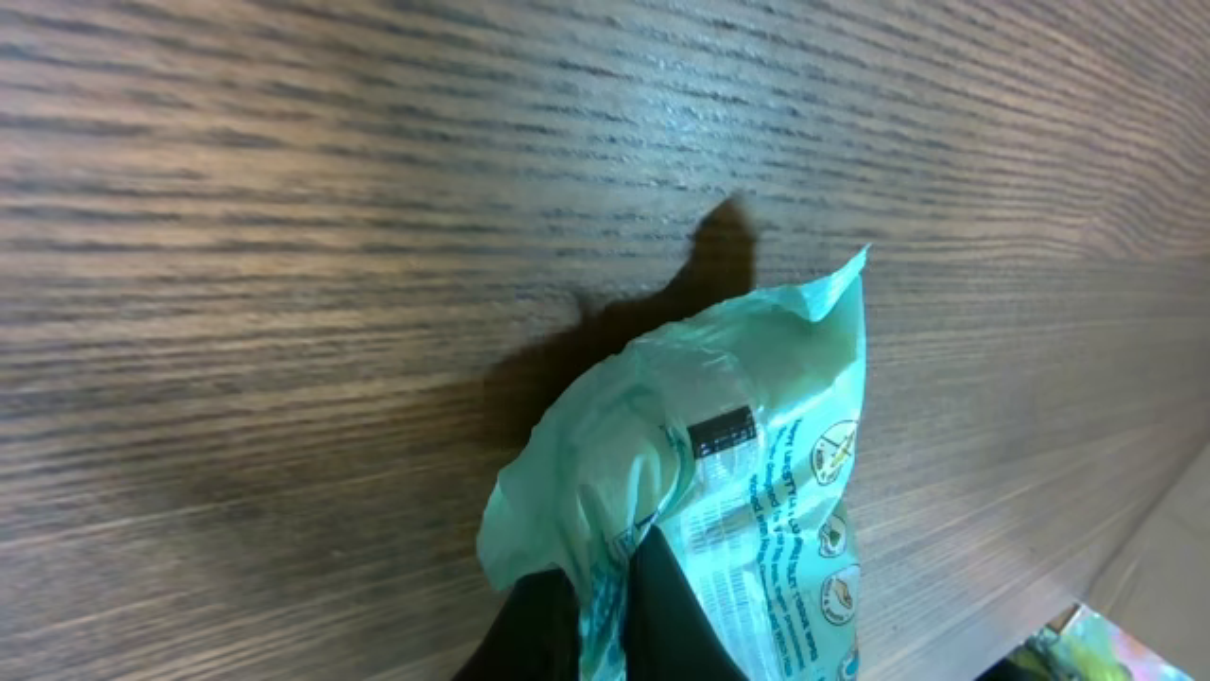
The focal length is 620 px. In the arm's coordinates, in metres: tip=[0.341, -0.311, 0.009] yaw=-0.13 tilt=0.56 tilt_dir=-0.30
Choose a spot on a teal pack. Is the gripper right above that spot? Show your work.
Teal pack: pixel (694, 441)
Spot straight below the gripper: (541, 479)
Error right in the image ~ 0.014 m
Error up in the image ~ 0.020 m
Image right, in the arm's axes = (cos(yaw), sin(yaw)) = (cos(-0.13), sin(-0.13)) = (0.992, -0.130)
Image up, in the arm's axes = (-sin(yaw), cos(yaw)) = (0.130, 0.992)
Move = error right * image right + error up * image up = 0.014 * (0.992, -0.130) + 0.020 * (0.130, 0.992) = (0.016, 0.018) m
Target = tip + move = (0.341, -0.311) + (0.016, 0.018) = (0.357, -0.293) m
Distance to move = sqrt(0.016**2 + 0.018**2) = 0.024 m
Lined up (within 0.02 m)? 0.024 >= 0.02, so no
